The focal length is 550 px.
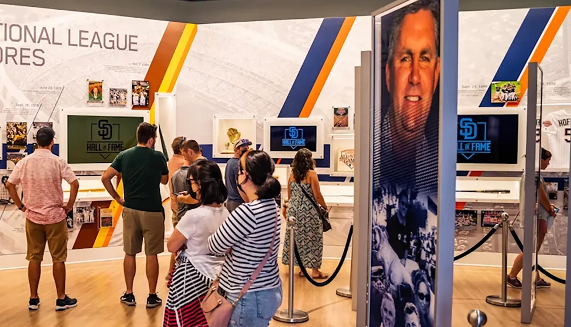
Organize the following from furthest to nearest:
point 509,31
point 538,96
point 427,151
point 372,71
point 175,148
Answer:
point 509,31 → point 175,148 → point 538,96 → point 372,71 → point 427,151

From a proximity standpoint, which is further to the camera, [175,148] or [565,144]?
[565,144]

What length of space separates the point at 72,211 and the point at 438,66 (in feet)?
19.5

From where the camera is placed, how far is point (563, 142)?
6961mm

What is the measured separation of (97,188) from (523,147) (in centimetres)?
550

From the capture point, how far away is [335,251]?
7.47 m

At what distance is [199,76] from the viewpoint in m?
7.64

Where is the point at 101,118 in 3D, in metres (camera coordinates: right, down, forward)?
(-2.39, -0.58, 7.11)

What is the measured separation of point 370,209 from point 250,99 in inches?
192

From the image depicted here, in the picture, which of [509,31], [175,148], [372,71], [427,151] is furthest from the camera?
[509,31]

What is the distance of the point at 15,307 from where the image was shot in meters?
5.04

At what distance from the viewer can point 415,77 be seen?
241 cm

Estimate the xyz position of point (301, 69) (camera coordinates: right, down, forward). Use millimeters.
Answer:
(222, -1278, 7484)

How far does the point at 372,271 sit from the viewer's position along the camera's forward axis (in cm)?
294

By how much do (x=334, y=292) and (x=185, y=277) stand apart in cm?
301

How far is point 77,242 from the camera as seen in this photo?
705cm

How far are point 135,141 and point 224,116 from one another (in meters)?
1.25

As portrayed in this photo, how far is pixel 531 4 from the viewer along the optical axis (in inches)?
287

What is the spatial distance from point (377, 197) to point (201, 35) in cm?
544

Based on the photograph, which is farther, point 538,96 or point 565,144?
point 565,144

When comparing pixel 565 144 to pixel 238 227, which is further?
pixel 565 144

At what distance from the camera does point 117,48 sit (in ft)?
23.6

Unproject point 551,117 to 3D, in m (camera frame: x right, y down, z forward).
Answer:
(3.37, -0.59, 6.95)
